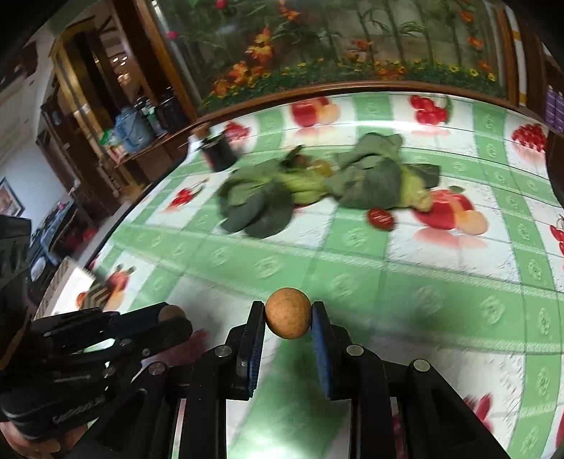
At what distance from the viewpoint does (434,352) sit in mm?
101

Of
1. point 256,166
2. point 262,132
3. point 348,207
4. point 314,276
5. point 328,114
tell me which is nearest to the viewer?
point 314,276

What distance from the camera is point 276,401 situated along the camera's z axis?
11.1 cm

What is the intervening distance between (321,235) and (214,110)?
1295 millimetres

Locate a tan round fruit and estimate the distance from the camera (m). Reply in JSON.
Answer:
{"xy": [288, 313], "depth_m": 0.103}

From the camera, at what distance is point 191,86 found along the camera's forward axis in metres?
1.10

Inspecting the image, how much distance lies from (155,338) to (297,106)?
389 mm

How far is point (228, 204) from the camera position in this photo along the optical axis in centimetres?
28.2

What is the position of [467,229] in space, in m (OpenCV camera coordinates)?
(0.175, -0.005, 0.155)

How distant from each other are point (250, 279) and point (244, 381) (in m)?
0.13

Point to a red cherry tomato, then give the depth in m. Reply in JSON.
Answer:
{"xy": [380, 219], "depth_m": 0.182}

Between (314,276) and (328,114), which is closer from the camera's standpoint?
(314,276)

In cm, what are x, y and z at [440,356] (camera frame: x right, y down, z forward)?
(10.3, 7.9, 9.7)

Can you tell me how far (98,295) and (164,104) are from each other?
132.2 cm

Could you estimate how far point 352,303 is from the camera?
0.15 metres

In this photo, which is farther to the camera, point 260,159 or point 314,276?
point 260,159

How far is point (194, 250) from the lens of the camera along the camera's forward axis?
24.5 centimetres

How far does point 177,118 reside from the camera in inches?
46.04

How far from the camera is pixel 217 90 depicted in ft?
3.59
